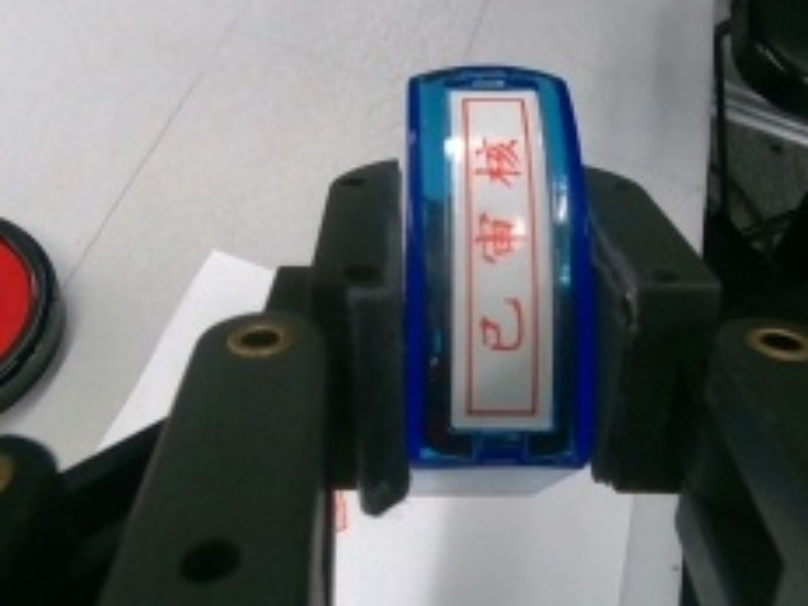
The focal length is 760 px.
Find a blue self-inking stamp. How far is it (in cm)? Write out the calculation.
Location: (501, 292)
Endpoints: (495, 67), (501, 463)
Apparent span = √((501 - 495)² + (463 - 67)²) = 396 px
Physical span ≈ 5.4 cm
Distance = focal length × physical span / apparent span = 760 × 5.4 / 396 = 10.4 cm
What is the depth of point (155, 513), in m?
0.057
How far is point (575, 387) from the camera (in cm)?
9.6
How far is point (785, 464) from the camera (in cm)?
6.3
